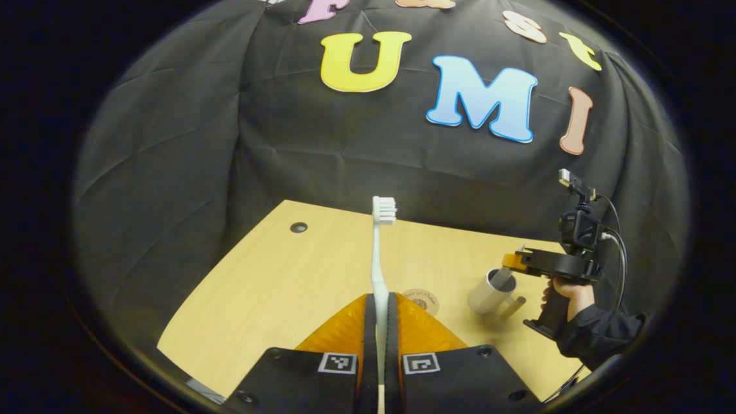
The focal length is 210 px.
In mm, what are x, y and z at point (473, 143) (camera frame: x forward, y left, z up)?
(650, -384, 268)

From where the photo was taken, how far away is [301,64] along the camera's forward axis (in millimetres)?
618

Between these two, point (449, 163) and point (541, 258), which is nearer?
point (541, 258)

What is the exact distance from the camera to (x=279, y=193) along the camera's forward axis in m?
0.917

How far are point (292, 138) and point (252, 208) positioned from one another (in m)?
0.496

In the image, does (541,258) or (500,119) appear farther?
(500,119)

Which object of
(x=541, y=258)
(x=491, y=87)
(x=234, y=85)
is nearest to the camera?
(x=541, y=258)

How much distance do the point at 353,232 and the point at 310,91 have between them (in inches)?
25.25

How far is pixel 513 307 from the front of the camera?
31.6 centimetres

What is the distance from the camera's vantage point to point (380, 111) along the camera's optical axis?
0.685 m

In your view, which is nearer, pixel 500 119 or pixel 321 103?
pixel 500 119

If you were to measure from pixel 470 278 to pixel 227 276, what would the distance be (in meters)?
0.643

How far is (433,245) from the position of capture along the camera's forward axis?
613mm

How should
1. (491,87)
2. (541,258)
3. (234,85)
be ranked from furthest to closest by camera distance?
(234,85), (491,87), (541,258)

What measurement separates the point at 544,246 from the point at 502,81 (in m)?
0.789

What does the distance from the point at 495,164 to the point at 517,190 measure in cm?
15.7

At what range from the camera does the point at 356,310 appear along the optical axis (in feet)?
0.375

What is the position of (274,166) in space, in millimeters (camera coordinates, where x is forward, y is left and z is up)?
(854, 428, 210)

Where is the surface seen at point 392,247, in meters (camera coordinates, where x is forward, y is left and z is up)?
(0.591, -0.072, -0.135)

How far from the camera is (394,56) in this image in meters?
0.566

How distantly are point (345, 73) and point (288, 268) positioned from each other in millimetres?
774

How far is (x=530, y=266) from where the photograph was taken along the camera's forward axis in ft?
0.765

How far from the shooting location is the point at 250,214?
993 mm
